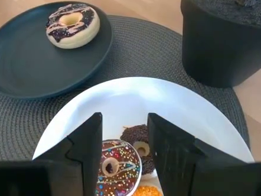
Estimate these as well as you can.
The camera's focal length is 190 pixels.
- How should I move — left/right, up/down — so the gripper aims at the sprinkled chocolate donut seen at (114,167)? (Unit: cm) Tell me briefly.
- Just 0.7 cm left and 5.7 cm down.
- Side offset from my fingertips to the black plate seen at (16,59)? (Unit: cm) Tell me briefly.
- 15.7 cm left.
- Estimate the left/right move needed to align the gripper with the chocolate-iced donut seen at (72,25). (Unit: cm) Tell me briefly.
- I'd say 6.6 cm left.
